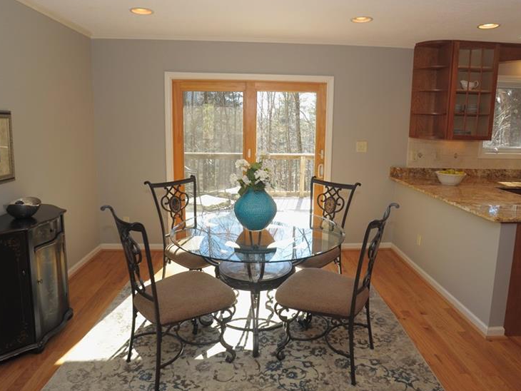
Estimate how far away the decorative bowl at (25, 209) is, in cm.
258.2
